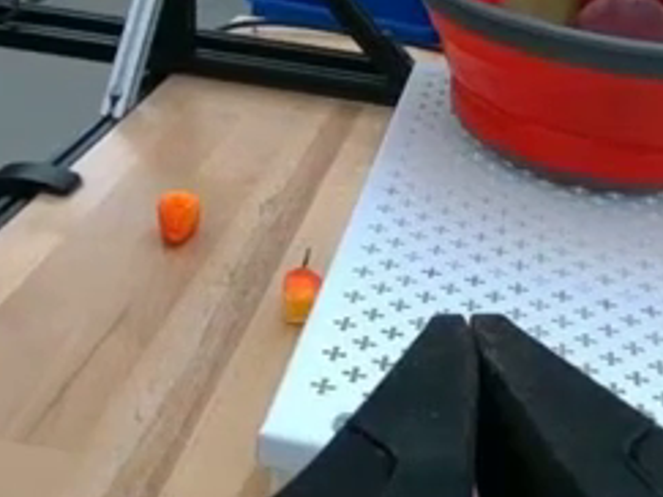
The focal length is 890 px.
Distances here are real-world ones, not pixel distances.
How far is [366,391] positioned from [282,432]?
1.19 inches

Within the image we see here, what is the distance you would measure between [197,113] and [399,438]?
709 mm

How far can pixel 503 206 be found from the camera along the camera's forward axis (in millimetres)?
364

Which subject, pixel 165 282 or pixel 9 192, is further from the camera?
pixel 9 192

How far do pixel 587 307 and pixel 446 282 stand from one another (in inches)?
1.98

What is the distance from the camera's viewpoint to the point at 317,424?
0.25 m

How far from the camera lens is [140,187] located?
2.117 ft

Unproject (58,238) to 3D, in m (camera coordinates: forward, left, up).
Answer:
(0.579, 0.175, 0.007)

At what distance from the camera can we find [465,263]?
0.32m

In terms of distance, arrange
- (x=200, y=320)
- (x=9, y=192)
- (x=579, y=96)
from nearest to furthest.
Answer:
1. (x=579, y=96)
2. (x=200, y=320)
3. (x=9, y=192)

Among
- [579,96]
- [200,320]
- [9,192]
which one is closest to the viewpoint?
[579,96]

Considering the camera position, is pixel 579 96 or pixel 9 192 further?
pixel 9 192

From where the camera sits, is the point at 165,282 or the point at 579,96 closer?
the point at 579,96

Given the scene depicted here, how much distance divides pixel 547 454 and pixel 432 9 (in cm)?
32.8

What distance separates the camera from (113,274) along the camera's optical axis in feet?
1.80

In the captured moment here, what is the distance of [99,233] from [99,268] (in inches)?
1.63

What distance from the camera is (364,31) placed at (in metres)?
0.78

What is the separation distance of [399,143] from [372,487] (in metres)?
0.35

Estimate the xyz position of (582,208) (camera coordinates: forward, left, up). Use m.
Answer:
(0.365, -0.106, 0.017)

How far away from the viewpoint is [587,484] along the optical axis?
63 mm

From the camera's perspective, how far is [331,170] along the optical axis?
68.5 cm

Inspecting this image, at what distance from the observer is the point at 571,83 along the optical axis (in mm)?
335

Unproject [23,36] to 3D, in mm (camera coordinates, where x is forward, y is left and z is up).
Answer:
(870, 301, 208)
